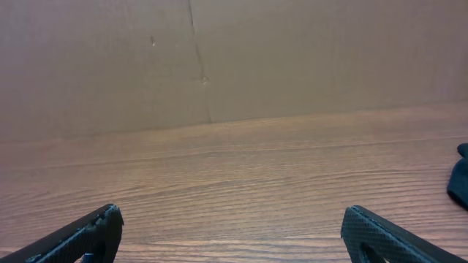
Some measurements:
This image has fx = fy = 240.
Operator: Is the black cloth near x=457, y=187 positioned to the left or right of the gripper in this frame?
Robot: Right
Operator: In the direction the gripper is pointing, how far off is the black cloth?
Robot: 7.5 inches
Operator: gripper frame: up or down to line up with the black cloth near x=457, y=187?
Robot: Down
